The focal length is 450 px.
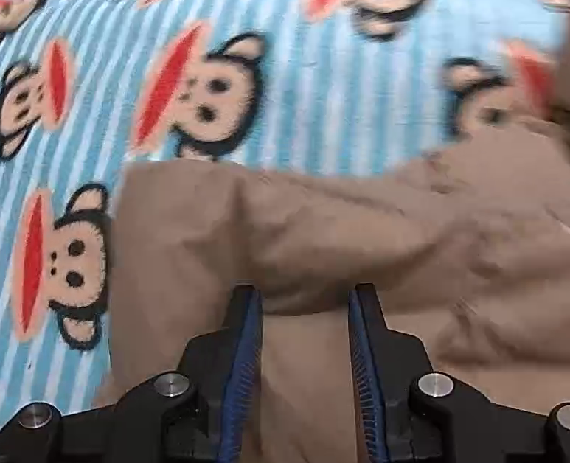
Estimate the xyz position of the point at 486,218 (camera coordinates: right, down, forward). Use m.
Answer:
(0.067, -0.003, 0.139)

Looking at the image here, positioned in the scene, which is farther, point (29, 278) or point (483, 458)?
point (29, 278)

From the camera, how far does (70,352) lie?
20.6 cm

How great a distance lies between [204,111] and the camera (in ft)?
0.773

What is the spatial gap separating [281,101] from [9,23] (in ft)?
0.753

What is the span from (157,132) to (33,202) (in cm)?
8.6

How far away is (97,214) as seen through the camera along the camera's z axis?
228 millimetres

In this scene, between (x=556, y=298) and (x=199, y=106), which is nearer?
(x=556, y=298)

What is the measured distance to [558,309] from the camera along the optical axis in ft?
0.408

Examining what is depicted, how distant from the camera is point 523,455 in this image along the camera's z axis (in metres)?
0.063

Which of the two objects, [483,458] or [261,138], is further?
[261,138]

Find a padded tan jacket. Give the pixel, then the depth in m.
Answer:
[558,267], 0.128 m

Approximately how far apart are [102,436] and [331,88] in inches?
7.75

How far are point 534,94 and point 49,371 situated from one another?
291 millimetres

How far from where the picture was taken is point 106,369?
20.3cm

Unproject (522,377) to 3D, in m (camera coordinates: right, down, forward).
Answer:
(0.075, 0.049, 0.125)

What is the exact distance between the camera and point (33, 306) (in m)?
0.213

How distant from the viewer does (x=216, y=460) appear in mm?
66
